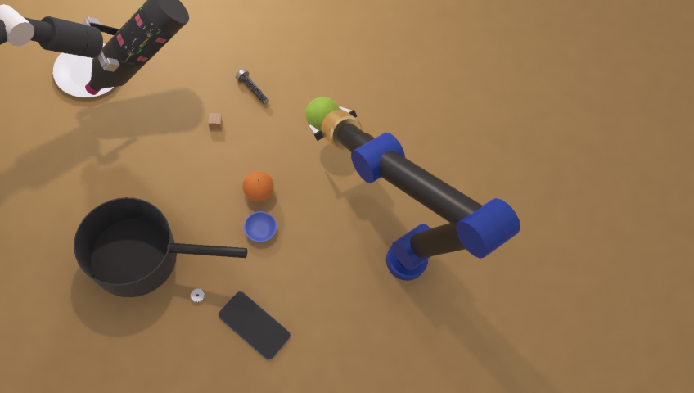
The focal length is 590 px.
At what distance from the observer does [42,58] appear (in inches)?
60.94

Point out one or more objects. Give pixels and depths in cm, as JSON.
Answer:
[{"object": "pot", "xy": [132, 247], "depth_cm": 137.5}, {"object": "cube", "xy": [214, 120], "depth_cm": 150.6}, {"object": "bowl", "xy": [260, 226], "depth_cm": 143.6}, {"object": "gear", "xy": [197, 293], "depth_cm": 134.4}]

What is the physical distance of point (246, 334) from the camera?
132.5 centimetres

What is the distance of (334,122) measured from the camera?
129.9 cm

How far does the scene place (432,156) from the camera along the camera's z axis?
1.58 metres

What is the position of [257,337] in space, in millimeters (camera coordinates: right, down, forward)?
(-202, 318, 1325)

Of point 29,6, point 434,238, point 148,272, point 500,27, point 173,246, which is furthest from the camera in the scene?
point 500,27

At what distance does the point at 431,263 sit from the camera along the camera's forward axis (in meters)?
1.46

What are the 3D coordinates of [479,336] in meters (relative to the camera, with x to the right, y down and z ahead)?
(0.315, 0.332, 1.402)

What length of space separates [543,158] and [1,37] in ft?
4.30

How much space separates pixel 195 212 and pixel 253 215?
142 millimetres

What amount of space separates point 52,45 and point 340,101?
72.9 centimetres

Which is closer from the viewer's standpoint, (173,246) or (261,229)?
(173,246)

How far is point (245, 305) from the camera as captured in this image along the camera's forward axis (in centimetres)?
135.1

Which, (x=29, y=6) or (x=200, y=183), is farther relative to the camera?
(x=29, y=6)

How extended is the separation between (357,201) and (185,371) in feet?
1.87

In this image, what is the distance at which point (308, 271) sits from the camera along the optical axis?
1411mm

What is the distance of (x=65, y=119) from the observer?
148.7 cm
